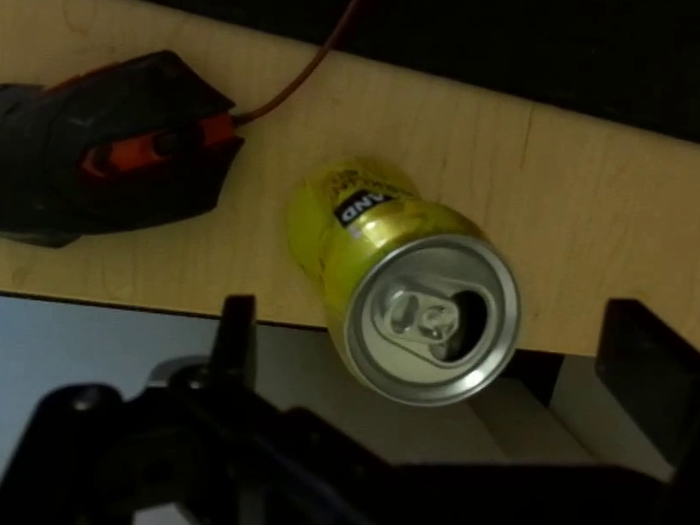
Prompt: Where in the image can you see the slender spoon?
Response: Not in the image

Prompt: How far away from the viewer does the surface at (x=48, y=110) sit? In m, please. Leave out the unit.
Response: 0.218

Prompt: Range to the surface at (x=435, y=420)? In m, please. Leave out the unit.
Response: 0.797

